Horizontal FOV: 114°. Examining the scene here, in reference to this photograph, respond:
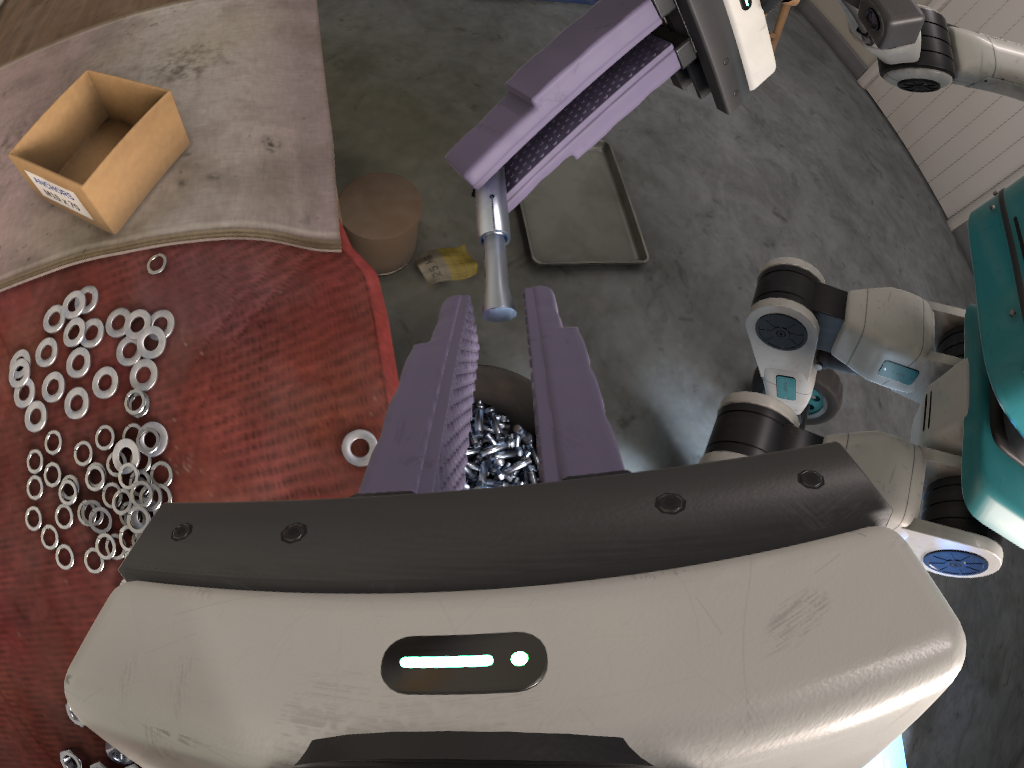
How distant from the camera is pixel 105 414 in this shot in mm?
234

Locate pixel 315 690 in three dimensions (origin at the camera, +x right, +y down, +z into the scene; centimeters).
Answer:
(-2.3, 3.5, 4.9)

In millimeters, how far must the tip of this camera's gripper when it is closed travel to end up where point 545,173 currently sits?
77

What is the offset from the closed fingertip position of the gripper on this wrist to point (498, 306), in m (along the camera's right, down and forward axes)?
(-0.001, -0.003, -0.011)

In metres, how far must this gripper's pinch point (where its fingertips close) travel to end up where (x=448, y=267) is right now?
0.82

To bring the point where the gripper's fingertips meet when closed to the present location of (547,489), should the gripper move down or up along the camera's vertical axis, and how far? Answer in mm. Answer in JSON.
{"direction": "down", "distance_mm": 43}

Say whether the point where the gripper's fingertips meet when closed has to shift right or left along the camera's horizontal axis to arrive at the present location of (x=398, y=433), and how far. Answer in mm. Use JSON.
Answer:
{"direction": "left", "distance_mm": 22}

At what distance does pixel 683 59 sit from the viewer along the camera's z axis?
0.21 m

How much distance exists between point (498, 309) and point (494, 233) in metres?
0.04

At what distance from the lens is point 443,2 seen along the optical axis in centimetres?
129.2

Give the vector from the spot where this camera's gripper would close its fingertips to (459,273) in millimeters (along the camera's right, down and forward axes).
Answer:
(-100, -193, 793)

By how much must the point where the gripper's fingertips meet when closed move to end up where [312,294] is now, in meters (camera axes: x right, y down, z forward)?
(-0.113, -0.026, 0.078)

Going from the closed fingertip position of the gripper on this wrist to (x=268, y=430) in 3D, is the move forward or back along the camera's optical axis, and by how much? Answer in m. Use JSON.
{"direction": "forward", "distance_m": 0.050}

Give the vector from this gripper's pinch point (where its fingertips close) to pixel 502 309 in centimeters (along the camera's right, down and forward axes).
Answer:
(0.1, -0.2, -1.0)

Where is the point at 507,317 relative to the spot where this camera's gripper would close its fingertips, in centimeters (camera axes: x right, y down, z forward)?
(0.3, 0.0, -0.2)

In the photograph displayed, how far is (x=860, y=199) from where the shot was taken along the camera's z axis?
1.47 metres

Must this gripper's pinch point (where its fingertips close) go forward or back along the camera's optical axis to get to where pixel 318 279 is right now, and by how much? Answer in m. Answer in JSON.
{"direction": "forward", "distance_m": 0.082}

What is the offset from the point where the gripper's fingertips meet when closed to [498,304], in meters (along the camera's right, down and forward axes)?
(-0.001, -0.004, -0.011)
